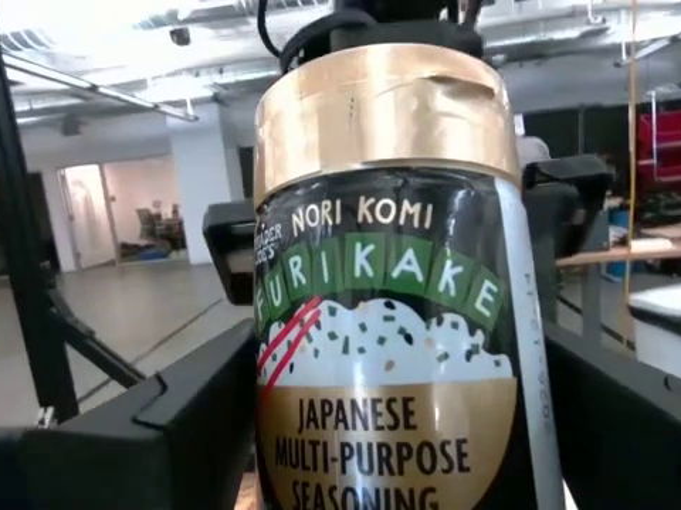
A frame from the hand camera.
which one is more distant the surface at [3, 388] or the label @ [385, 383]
surface at [3, 388]
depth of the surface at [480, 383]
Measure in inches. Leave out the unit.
3
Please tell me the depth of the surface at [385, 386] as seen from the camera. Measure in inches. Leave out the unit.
3
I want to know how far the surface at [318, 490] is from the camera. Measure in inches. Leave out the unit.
3
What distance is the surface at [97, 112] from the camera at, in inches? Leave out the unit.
206
